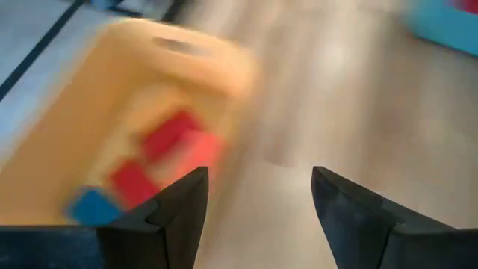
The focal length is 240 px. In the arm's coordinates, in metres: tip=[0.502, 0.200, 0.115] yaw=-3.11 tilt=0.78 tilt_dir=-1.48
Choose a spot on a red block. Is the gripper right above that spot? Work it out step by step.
Red block: at (137, 189)
Spot straight below the gripper: (261, 212)
Offset right in the image ≈ -0.107 m
Offset up in the image ≈ 0.018 m
Image right, in the arm's axes = (cos(yaw), sin(yaw)) = (cos(-3.11), sin(-3.11)) = (-1.000, -0.032)
Image up, in the arm's axes = (-sin(yaw), cos(yaw)) = (0.032, -1.000)
Move = offset right × image right + offset up × image up = -0.107 × (-1.000, -0.032) + 0.018 × (0.032, -1.000) = (0.108, -0.015) m
Goal = tip + move = (0.502, 0.200) + (0.108, -0.015) = (0.610, 0.185) m
Length of the move = √(0.108² + (-0.015)²) = 0.109 m
Lined up (within 0.02 m)? 0.109 ≥ 0.02, so no
